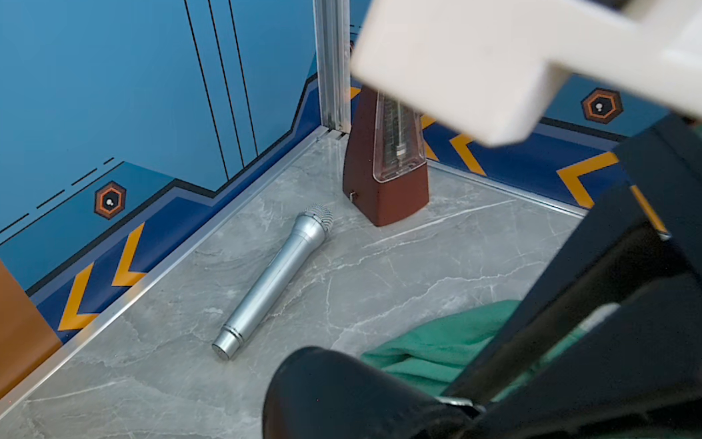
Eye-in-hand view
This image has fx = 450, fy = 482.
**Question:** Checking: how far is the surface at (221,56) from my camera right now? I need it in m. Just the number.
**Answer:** 0.618

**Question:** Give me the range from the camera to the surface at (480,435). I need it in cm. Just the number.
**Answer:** 11.8

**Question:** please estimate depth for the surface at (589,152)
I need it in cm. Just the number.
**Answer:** 69.4

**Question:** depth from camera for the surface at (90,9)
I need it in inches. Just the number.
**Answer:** 17.5

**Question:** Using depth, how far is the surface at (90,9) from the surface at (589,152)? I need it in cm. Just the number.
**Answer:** 66.1

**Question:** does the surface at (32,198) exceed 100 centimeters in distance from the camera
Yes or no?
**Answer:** no

